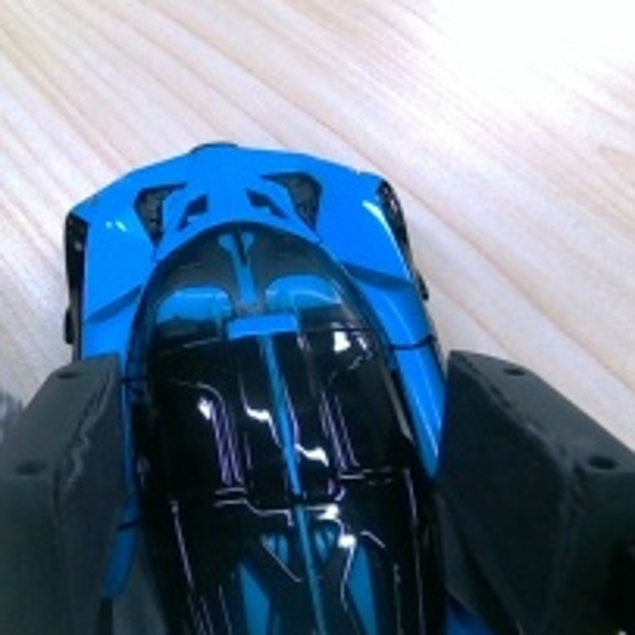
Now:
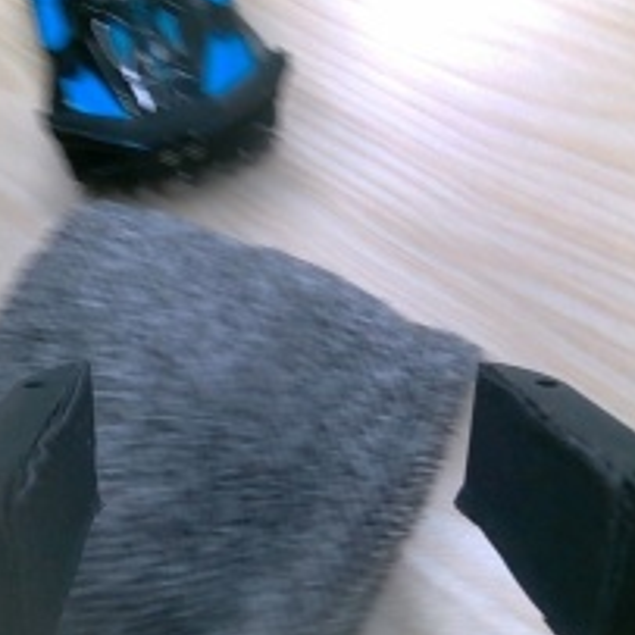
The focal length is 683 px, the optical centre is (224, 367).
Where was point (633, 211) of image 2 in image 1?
out of view
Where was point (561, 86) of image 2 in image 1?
out of view
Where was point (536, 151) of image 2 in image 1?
out of view
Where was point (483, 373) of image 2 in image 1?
on the gripper
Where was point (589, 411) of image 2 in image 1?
on the gripper
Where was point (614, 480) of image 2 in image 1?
on the gripper
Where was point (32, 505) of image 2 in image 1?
on the gripper
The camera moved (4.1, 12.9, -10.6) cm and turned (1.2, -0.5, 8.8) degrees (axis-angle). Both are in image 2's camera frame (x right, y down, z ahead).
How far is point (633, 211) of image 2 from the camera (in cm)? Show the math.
Match in image 1: out of view, so can't triangulate
Estimated depth ~ 18.3 cm
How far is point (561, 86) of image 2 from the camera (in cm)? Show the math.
Match in image 1: out of view, so can't triangulate
Estimated depth ~ 21.0 cm
